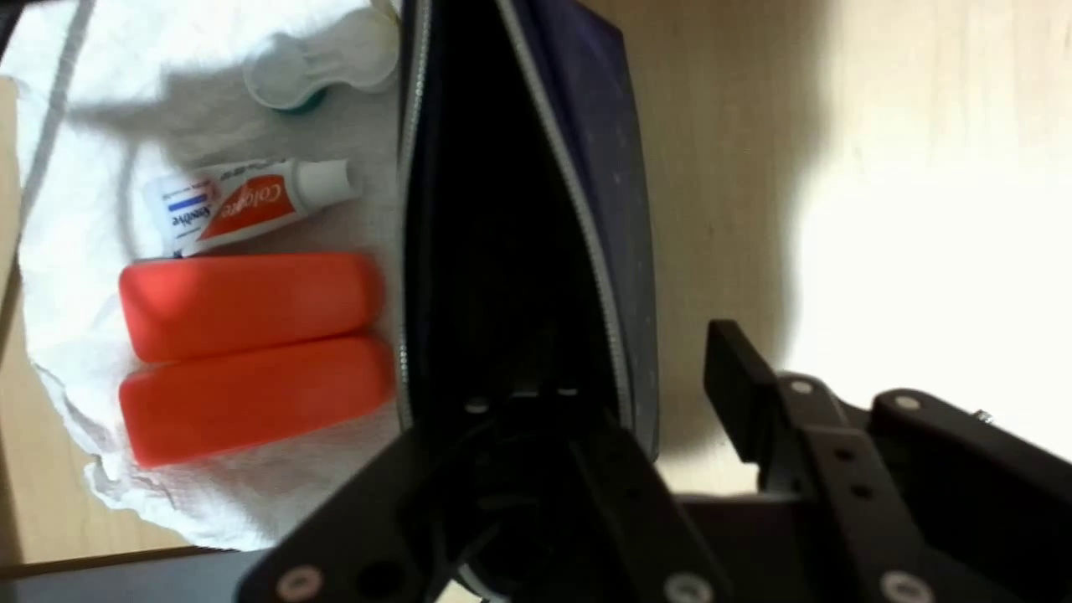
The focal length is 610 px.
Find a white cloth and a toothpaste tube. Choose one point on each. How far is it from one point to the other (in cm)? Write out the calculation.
White cloth: pixel (92, 335), depth ≈ 26.9 cm
Toothpaste tube: pixel (252, 202), depth ≈ 24.9 cm
Offset across the image ≈ 9.6 cm
Depth offset = 26.9 − 24.9 = 2.0 cm
Straight-line distance = √(offset across the image² + depth offset²) = √(9.6² + 2.0²) = 9.8 cm
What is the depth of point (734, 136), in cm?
24.5
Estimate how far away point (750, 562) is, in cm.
8.4
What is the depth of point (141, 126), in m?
0.27
